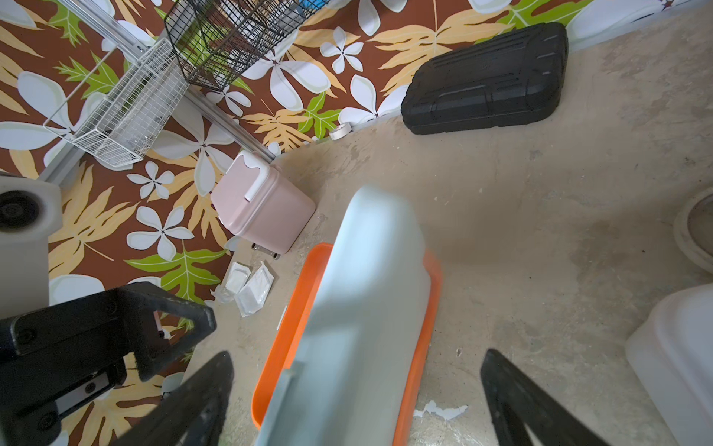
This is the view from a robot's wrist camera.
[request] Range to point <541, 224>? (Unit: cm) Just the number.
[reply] 32.6
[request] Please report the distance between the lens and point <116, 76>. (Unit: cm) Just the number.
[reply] 62.0
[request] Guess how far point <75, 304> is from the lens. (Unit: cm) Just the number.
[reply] 15.9
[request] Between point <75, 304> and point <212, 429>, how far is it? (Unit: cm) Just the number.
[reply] 15.1
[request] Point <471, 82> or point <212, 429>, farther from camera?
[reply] point <471, 82>
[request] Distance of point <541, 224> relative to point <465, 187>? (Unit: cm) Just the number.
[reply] 12.0
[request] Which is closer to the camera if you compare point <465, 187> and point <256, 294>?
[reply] point <465, 187>
